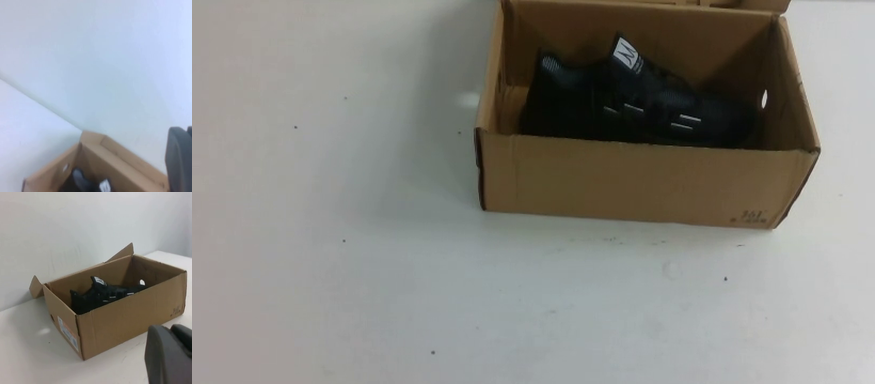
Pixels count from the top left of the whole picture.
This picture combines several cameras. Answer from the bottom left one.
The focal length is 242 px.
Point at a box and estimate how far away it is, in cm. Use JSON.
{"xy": [127, 316], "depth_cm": 57.1}
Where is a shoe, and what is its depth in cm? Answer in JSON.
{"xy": [102, 296], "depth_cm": 66.4}
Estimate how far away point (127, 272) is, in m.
0.795
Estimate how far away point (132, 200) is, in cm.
96.5
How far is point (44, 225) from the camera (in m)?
0.823
